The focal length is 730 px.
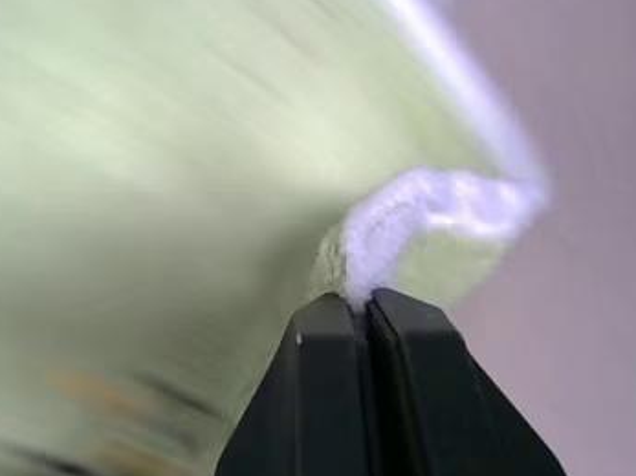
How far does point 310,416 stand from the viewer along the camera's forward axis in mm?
67

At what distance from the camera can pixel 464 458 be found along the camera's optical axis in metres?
0.064

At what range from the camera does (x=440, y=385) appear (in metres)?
0.071

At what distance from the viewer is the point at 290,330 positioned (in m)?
0.081

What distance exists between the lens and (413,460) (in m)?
0.065

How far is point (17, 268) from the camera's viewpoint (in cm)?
13.6

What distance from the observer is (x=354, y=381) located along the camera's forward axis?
0.072 meters

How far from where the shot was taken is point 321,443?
0.213 ft

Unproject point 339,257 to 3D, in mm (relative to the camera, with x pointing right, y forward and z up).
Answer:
(3, 97, -3)

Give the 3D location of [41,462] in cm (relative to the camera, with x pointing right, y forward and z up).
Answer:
(-5.2, 13.2, -4.2)

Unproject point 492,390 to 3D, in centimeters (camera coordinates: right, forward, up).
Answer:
(1.7, 7.2, -1.5)

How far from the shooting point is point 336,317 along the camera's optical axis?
0.276ft
